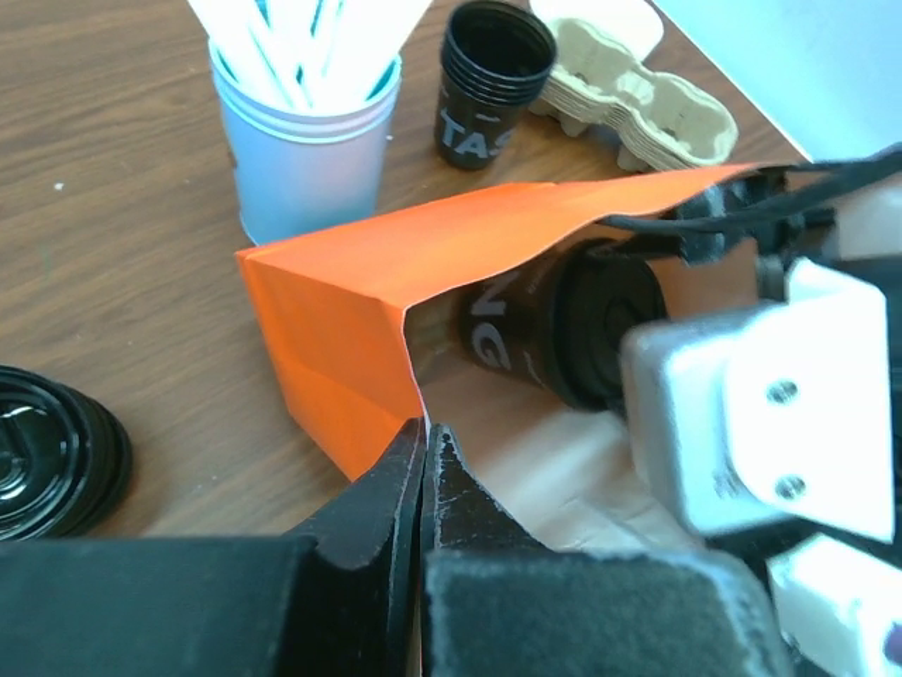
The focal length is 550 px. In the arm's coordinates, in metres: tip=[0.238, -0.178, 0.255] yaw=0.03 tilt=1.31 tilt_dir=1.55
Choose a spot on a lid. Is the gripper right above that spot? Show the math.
Lid: at (64, 444)
Spot straight below the gripper: (366, 540)
Error right in the image ≈ -0.159 m
Error up in the image ≈ 0.032 m
Image right, in the arm's axes = (cos(yaw), sin(yaw)) = (cos(0.03), sin(0.03)) = (1.000, 0.030)
Image up, in the arm's axes = (-sin(yaw), cos(yaw)) = (-0.030, 1.000)
Move = error right × image right + error up × image up = -0.159 × (1.000, 0.030) + 0.032 × (-0.030, 1.000) = (-0.160, 0.027) m
Target = tip + move = (0.238, -0.178) + (-0.160, 0.027) = (0.078, -0.151) m
Distance to move = √((-0.160)² + 0.027²) = 0.162 m
Lined up (within 0.02 m)? 0.162 ≥ 0.02, so no
